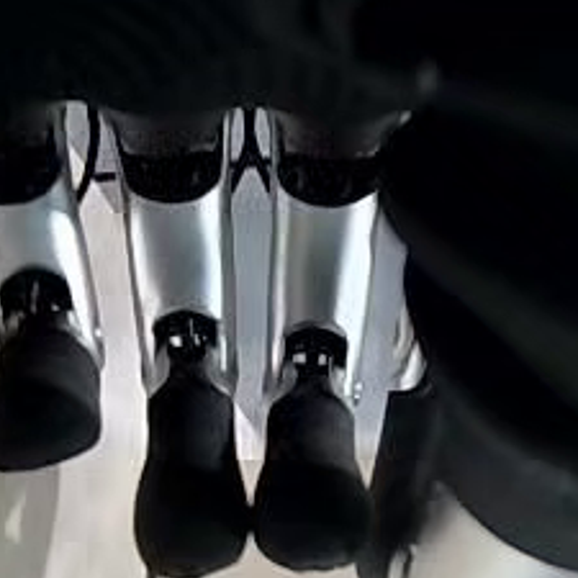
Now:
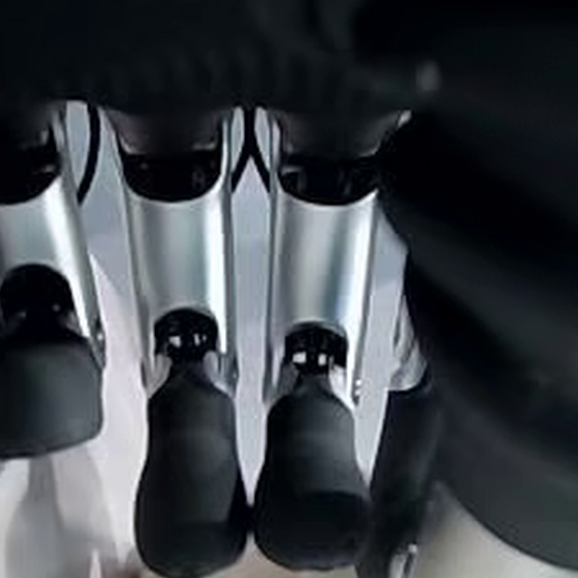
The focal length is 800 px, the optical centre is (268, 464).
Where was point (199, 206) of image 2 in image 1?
on the gripper
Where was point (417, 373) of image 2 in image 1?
on the gripper
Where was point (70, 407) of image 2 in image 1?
on the gripper
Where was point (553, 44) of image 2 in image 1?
on the gripper
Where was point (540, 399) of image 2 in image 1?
on the gripper
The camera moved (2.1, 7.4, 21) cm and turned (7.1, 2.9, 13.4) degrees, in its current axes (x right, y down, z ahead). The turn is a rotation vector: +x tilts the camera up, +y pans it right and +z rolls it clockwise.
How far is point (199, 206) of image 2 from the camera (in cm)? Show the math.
In image 1: it moves with the camera, so can't triangulate
Depth ≈ 12.7 cm
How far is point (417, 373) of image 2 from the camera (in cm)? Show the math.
In image 1: it moves with the camera, so can't triangulate
Depth ≈ 10.7 cm
